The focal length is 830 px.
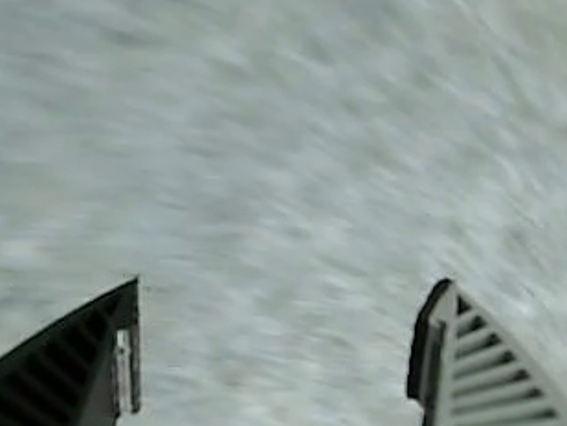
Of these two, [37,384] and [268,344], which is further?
[268,344]

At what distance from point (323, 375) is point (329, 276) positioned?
0.028 m

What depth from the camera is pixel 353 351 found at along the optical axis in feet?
0.743

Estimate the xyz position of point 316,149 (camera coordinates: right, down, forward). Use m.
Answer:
(0.008, -0.016, 0.208)

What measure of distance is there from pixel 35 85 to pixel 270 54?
5.6cm

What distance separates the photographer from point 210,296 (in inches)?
8.37

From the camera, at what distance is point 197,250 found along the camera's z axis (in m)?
0.208

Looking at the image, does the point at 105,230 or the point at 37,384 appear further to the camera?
the point at 105,230

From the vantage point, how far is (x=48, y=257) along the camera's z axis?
200mm

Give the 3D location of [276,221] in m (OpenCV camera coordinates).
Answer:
(-0.002, 0.002, 0.211)

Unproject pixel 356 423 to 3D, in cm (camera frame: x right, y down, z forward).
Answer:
(1.9, 5.6, 23.1)

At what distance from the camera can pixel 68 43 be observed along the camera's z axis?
0.620 ft

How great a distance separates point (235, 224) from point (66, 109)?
0.051m

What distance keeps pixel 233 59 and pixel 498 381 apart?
11.4 centimetres

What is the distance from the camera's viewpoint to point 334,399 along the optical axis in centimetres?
22.9

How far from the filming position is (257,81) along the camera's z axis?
0.657 ft

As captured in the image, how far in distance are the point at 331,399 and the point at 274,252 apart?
0.045m

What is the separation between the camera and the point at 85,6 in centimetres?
18.9

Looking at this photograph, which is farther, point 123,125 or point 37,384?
point 123,125

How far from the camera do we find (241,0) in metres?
0.194

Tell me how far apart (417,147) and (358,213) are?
2.2 cm
